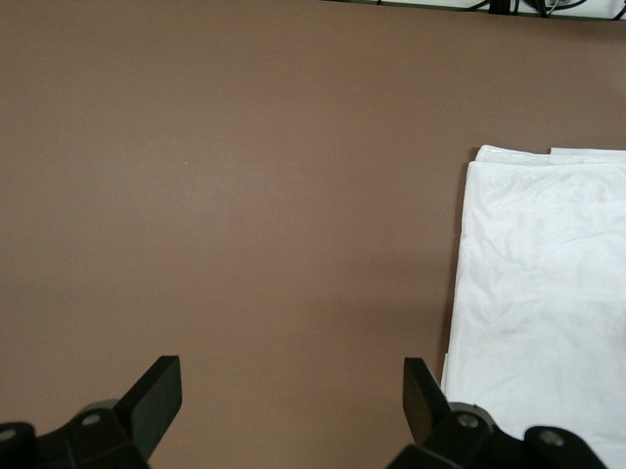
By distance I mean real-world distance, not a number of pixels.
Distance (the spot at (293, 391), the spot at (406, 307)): 226 millimeters
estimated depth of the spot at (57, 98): 597 millimeters
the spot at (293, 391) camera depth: 611 millimeters
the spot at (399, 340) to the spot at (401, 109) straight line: 367 millimeters
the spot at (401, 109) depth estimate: 597 millimeters
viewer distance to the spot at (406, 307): 606 millimeters
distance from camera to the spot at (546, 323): 595 millimeters
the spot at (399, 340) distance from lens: 607 millimeters
